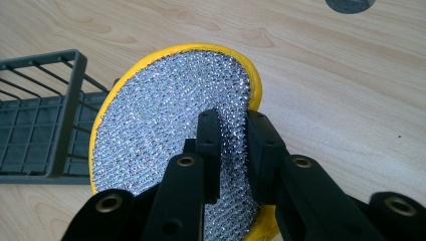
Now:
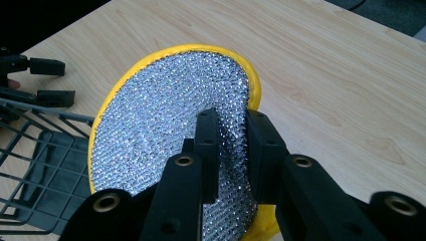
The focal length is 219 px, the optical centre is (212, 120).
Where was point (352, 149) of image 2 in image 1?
[230, 46]
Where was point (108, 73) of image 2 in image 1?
[19, 46]
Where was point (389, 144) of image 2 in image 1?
[262, 32]
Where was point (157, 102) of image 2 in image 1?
moved
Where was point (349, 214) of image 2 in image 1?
on the gripper
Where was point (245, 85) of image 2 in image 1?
moved
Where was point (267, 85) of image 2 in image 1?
[157, 13]
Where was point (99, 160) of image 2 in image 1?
moved
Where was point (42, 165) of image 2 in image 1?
out of view
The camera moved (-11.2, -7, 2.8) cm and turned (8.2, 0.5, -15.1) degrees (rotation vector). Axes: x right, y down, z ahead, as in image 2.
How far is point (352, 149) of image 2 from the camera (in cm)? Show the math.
Same point in image 1: (230, 46)
Lens distortion: small
With the camera's turn undone = (230, 46) rotated by (-8.2, -0.5, 15.1) degrees = (241, 86)
Shift in x = 241 - 352 = -111 px
Pixels from centre = 241 - 212 = 29 px
Depth = (focal length * move right - pixels from centre * move ahead) / shift = (219 * (-11.2) - 29 * 2.8) / (-111) = (-2452.8 - 81.2) / (-111) = -2534 / (-111) = 22.8 cm
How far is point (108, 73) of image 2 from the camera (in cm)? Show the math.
Same point in image 1: (19, 46)
Lens distortion: small
With the camera's turn undone = (19, 46) rotated by (-8.2, -0.5, 15.1) degrees = (47, 34)
Shift in x = 47 - 108 = -61 px
Pixels from centre = 47 - 212 = -165 px
Depth = (focal length * move right - pixels from centre * move ahead) / shift = (219 * (-11.2) - (-165) * 2.8) / (-61) = (-2452.8 - (-462)) / (-61) = -1990.8 / (-61) = 32.6 cm
